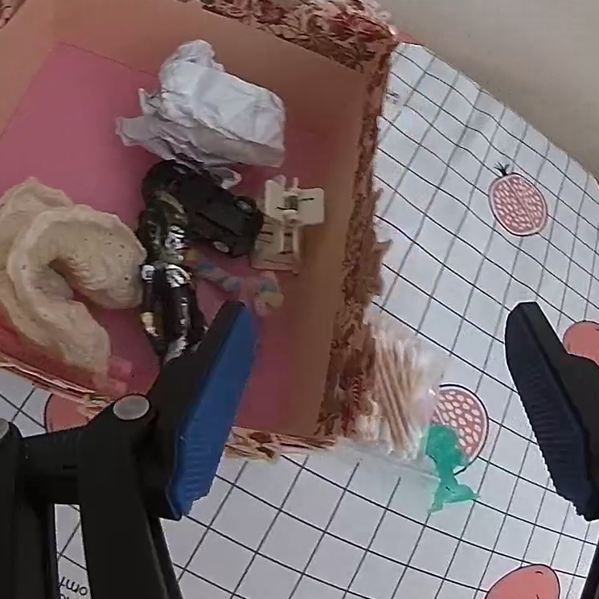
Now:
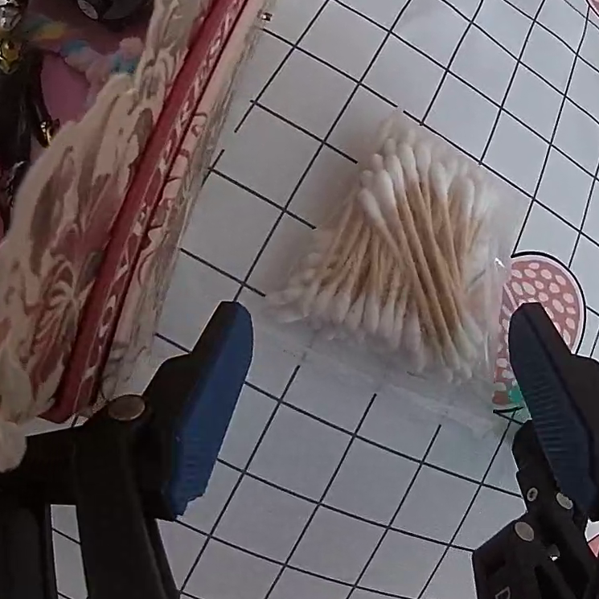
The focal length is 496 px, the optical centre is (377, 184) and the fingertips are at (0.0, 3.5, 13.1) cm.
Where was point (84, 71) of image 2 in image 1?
[220, 284]
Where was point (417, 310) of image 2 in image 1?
[387, 416]
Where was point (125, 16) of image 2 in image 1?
[244, 252]
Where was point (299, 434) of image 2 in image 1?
[313, 488]
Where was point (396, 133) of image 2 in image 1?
[373, 317]
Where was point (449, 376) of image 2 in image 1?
[404, 455]
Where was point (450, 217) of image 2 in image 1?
[404, 367]
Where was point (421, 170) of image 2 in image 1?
[388, 341]
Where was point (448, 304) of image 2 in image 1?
[403, 413]
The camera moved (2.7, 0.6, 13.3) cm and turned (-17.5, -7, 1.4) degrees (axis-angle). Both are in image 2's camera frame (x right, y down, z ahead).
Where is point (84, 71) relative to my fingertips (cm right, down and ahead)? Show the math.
Same point in image 1: (220, 284)
Lens distortion: too large to triangulate
Depth ≈ 15.0 cm
Right of the camera ≈ -10.4 cm
Down from the camera ≈ -4.0 cm
From the fingertips = (right, down, depth) - fingertips = (-10.4, -4.0, 15.0) - (0.0, 3.5, 13.1) = (-10.4, -7.5, 1.9) cm
Would closing now pinch that exact spot? no
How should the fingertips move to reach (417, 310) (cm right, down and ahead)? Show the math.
Same point in image 1: (387, 416)
Lens distortion: too large to triangulate
Depth ≈ 15.2 cm
Right of the camera ≈ 1.3 cm
Down from the camera ≈ 4.0 cm
From the fingertips = (right, down, depth) - fingertips = (1.3, 4.0, 15.2) - (0.0, 3.5, 13.1) = (1.3, 0.5, 2.1) cm
Would closing now pinch that exact spot? no
